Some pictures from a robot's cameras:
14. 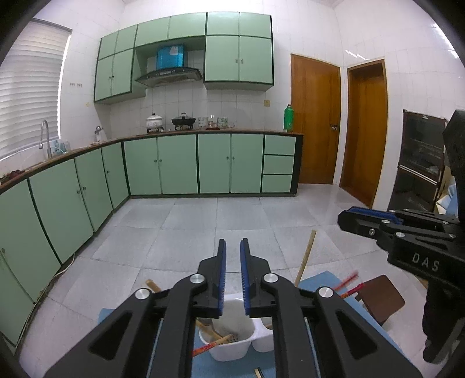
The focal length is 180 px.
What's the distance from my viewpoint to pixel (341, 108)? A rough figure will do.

215 cm.

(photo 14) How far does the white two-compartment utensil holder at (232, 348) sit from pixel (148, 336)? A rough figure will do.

19 cm.

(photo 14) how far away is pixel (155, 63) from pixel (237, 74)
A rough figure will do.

126 cm.

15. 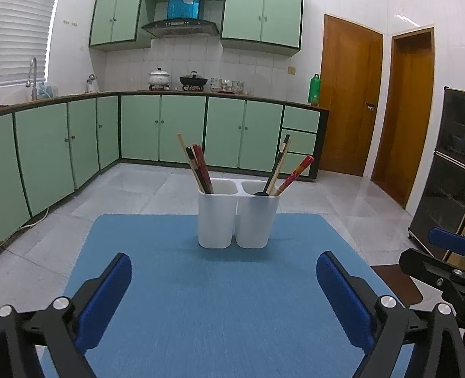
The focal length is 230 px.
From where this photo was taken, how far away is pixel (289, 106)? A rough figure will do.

205 cm.

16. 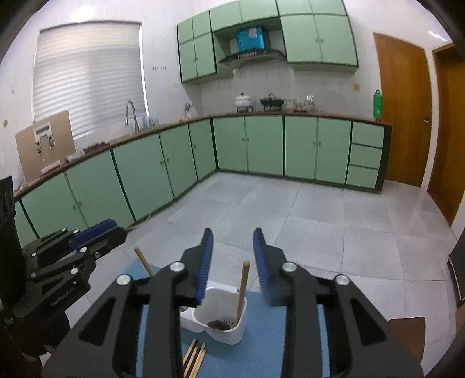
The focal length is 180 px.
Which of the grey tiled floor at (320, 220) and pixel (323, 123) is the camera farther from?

Pixel (323, 123).

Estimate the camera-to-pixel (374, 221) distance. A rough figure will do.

116 cm.

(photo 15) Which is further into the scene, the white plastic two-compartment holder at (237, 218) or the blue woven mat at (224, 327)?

The white plastic two-compartment holder.

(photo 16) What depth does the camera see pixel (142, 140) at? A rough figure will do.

136 cm.

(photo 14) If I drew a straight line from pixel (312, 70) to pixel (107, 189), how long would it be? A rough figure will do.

306 cm.

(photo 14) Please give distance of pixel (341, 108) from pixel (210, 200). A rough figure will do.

242 cm.

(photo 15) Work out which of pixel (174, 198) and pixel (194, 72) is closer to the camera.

Pixel (174, 198).

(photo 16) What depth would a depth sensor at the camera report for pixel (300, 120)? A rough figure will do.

164 cm.

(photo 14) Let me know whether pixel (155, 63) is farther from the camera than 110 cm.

Yes.

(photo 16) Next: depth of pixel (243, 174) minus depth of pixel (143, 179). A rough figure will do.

87 cm.

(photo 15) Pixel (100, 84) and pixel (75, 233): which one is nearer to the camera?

Pixel (75, 233).

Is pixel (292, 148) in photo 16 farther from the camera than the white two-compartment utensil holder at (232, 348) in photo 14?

Yes.

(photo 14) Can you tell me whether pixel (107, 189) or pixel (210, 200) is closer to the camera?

Pixel (107, 189).

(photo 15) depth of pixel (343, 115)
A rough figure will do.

253 cm.

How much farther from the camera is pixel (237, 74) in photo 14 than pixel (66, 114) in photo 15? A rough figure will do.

35 cm.

